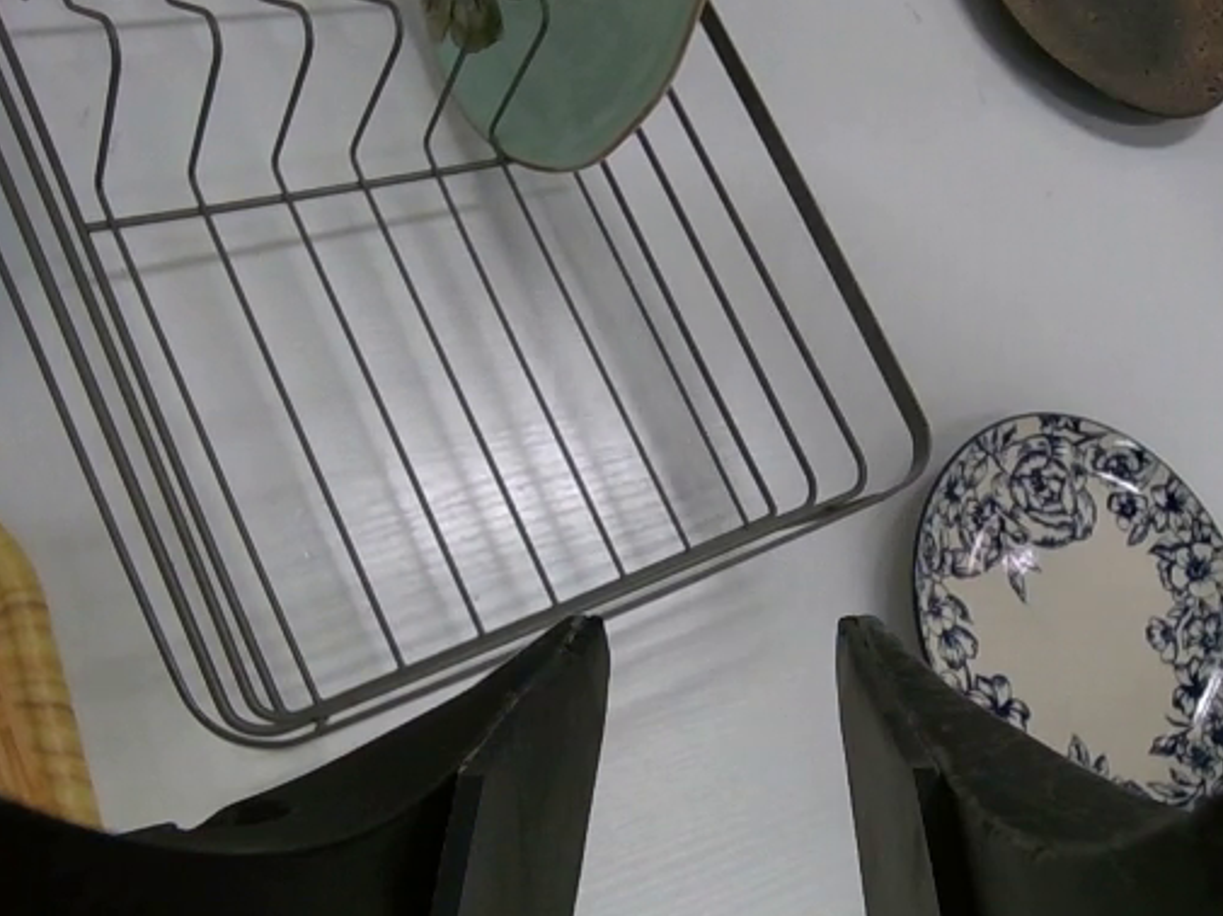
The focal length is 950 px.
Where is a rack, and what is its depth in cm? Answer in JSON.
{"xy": [405, 398], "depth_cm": 38.2}
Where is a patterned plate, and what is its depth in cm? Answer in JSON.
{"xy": [1083, 611], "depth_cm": 48.1}
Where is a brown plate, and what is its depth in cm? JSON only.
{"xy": [1144, 27], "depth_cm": 66.5}
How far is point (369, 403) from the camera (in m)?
0.376
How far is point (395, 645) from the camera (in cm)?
35.4
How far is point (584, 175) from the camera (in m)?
0.449
